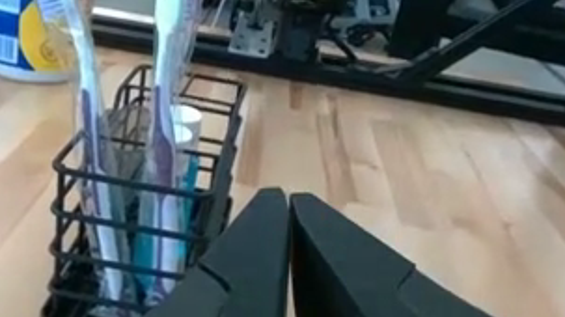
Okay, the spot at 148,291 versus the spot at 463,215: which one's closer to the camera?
Should be the spot at 148,291.
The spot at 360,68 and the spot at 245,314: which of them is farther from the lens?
The spot at 360,68 sits farther back.
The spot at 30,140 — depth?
Around 53.1 cm.
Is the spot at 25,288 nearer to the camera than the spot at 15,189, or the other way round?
The spot at 25,288, by the look of it.
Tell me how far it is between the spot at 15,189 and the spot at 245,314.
The distance is about 44.6 cm.
